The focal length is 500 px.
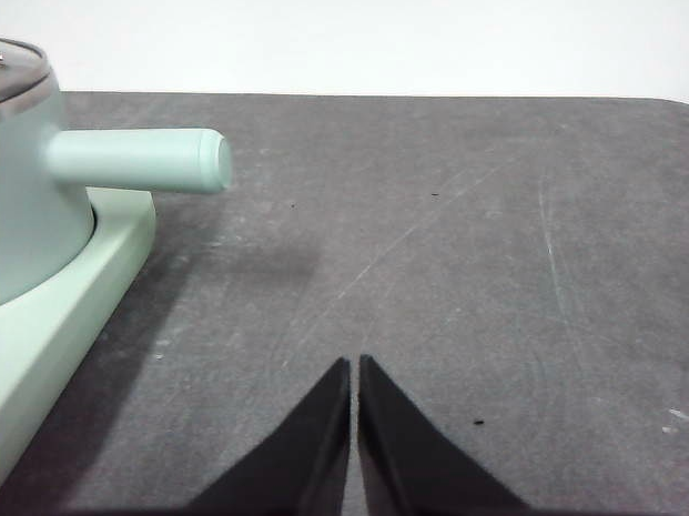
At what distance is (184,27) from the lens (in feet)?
2.090

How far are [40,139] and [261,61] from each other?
1.552 ft

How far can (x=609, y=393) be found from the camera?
10.22 inches

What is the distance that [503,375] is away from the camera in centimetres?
26.9

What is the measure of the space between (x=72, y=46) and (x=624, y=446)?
736 mm

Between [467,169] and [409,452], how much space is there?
436 mm

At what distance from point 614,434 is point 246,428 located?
0.176m

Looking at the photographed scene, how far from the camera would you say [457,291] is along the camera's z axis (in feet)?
1.079

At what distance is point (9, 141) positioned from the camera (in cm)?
21.6

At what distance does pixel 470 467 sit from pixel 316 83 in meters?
0.650

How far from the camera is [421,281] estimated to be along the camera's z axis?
33.8 centimetres

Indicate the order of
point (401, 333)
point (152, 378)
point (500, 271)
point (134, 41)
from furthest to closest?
1. point (134, 41)
2. point (500, 271)
3. point (401, 333)
4. point (152, 378)

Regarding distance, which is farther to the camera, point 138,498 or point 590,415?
point 590,415

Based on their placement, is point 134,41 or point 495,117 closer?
point 495,117

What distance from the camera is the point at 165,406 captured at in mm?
254

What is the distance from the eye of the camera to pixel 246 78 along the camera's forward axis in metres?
0.667

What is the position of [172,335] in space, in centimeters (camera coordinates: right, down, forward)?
(-10.1, 4.5, 29.5)

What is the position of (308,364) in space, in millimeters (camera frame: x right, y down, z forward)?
(-20, 59, 277)

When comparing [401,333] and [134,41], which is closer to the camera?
[401,333]

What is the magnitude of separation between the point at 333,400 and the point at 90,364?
227 mm

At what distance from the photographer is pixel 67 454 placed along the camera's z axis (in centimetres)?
23.2

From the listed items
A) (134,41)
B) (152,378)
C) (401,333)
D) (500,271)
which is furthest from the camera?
(134,41)

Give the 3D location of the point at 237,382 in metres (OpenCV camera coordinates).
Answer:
(-0.056, 0.066, 0.267)
